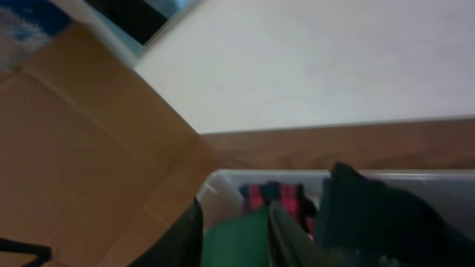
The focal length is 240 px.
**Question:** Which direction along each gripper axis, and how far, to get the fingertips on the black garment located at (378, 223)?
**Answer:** 10.9 cm right, 6.8 cm down and 6.6 cm forward

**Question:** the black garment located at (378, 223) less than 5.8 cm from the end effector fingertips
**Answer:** No

